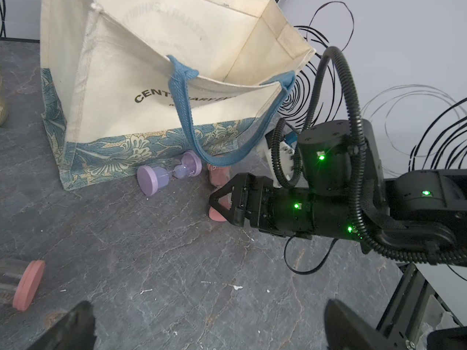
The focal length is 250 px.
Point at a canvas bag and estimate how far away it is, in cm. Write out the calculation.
Location: (143, 20)
Endpoints: (42, 67), (302, 66)
Size in pixels = sqrt((302 - 42)**2 + (67 - 66)**2) = 260 px
Physical size ~ 35.2 cm
Depth = focal length * physical size / size in pixels = 250 * 35.2 / 260 = 33.8 cm
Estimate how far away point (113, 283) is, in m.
0.30
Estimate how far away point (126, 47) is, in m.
0.22
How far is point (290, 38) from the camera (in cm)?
38.2
